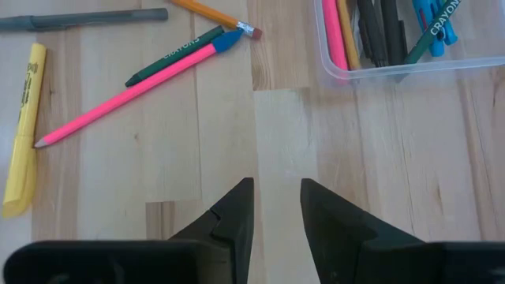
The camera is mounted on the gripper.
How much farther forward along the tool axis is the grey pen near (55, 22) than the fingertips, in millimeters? 137 mm.
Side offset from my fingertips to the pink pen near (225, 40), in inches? 1.3 in to the left.
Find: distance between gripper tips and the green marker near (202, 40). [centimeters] 14.4 cm.
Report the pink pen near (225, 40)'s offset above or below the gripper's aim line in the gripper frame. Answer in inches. 2.4 in up.
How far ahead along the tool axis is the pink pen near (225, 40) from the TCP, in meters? 0.118 m.
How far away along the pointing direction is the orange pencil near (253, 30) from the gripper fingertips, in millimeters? 124 mm.
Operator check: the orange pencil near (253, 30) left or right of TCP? Left.
